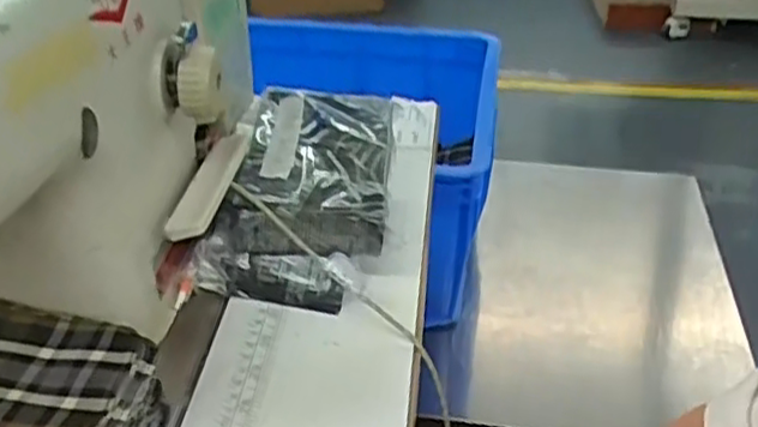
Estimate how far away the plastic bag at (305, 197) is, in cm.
53.6
